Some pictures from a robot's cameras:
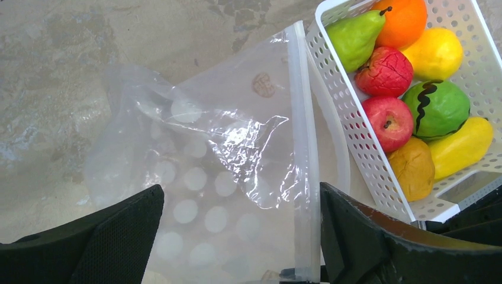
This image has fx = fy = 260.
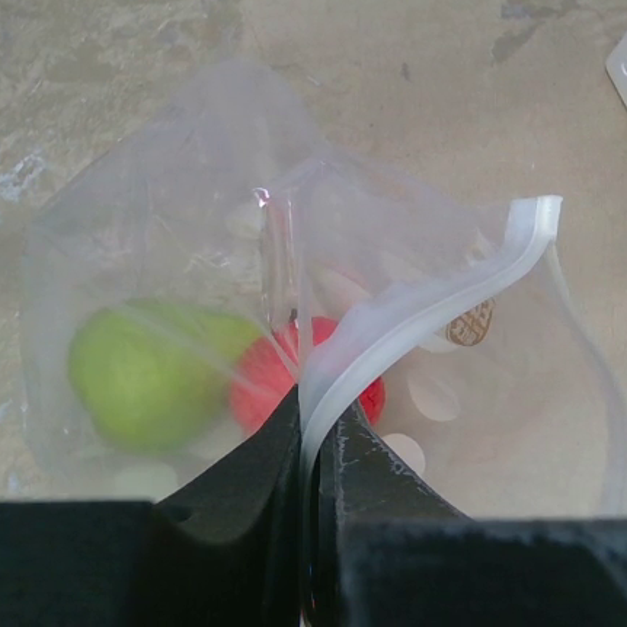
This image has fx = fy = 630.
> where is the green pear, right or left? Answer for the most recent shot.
left
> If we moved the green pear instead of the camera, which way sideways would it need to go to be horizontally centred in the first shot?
left
